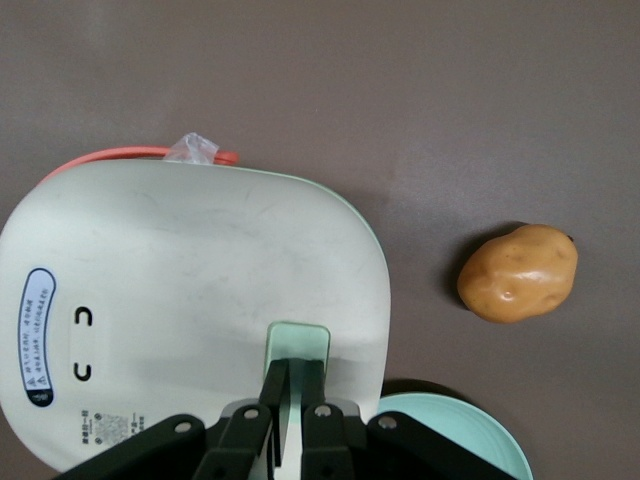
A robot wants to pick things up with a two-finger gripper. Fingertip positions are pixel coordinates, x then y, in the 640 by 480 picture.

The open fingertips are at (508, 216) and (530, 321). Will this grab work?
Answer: Yes

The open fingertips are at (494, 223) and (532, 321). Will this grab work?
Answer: Yes

